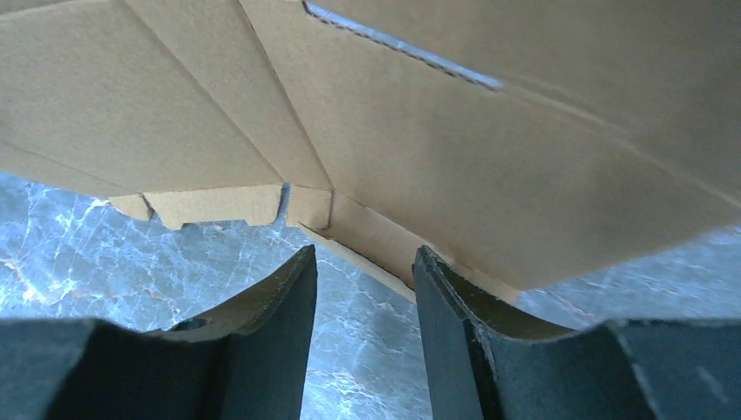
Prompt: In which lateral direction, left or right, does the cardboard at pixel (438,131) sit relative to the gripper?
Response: right

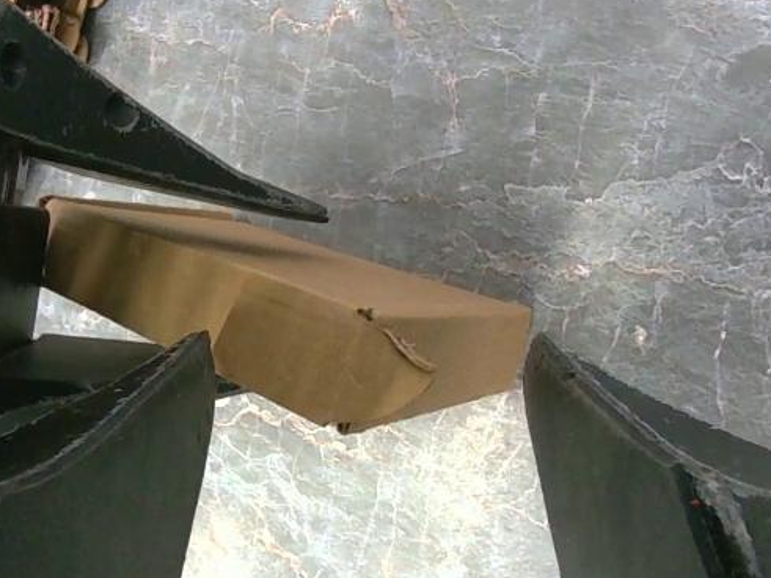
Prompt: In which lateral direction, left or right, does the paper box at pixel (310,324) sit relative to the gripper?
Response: left

